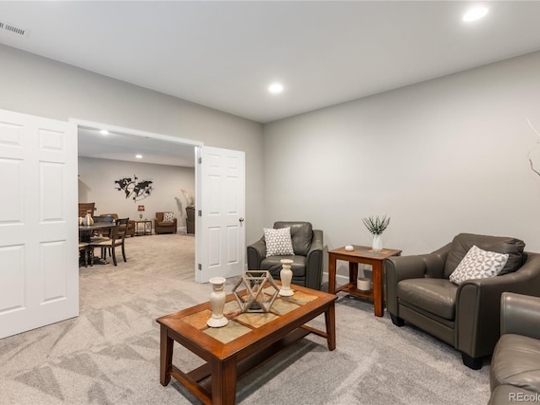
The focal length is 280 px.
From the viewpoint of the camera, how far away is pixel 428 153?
330 cm

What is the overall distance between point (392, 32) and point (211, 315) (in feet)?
8.70

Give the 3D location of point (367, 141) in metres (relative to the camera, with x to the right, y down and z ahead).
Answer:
(1.33, -0.83, 3.80)

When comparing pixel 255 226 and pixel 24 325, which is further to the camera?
pixel 255 226

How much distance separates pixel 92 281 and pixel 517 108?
221 inches

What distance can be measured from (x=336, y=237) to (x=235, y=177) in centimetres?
183

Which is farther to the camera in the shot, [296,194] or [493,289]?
[296,194]

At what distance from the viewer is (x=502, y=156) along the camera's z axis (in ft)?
9.32

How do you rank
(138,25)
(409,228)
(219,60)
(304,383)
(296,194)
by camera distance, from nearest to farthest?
(304,383) < (138,25) < (219,60) < (409,228) < (296,194)

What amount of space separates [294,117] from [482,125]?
8.36ft

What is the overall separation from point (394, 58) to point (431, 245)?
211cm

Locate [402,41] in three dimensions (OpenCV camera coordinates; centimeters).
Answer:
(117, -143, 248)

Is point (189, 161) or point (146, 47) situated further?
point (189, 161)

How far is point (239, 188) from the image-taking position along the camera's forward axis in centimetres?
456

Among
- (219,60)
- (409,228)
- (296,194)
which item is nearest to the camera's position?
(219,60)

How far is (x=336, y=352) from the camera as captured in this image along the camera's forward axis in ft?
7.28

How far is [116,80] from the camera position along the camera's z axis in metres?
3.23

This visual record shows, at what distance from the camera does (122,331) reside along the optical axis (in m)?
2.55

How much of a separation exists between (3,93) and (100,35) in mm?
1071

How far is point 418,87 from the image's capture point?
11.1 ft

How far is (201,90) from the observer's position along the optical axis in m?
3.56

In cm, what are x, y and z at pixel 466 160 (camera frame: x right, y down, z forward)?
(213, -45, 305)

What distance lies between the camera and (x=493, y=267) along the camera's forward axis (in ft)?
7.50
